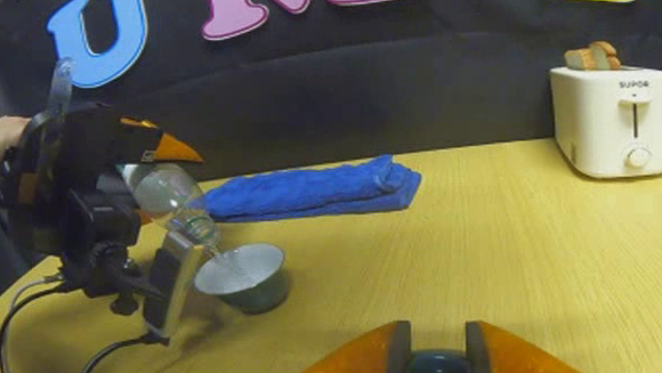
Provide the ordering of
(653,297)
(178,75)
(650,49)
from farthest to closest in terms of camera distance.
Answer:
(178,75) > (650,49) > (653,297)

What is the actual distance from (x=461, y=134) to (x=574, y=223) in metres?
0.310

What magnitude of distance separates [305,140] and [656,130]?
540 mm

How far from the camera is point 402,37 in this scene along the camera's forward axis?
1.630 ft

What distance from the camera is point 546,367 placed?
0.272ft

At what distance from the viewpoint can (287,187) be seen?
545 mm

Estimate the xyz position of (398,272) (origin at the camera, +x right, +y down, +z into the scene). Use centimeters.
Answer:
(5.8, 8.7, 31.4)

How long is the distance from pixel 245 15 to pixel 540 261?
0.559 metres

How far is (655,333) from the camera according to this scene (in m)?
0.143

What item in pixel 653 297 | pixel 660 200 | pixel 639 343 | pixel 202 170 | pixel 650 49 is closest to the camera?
pixel 639 343

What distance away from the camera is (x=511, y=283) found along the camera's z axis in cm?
25.0

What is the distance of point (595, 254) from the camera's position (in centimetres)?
24.2

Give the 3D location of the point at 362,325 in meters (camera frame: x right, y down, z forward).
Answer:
(0.019, 0.119, 0.257)

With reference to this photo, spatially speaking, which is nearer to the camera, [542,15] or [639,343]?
[639,343]

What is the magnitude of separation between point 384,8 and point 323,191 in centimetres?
31.2

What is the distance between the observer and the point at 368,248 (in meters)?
0.369

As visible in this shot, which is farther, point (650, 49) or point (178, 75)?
point (178, 75)

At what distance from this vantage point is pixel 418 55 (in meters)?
0.508

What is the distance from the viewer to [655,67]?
1.275 ft

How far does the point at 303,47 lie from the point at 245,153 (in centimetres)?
25.0

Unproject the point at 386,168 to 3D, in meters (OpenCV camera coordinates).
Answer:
(0.080, -0.030, 0.523)

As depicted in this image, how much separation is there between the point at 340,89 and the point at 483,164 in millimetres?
262

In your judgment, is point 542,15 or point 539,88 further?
point 539,88
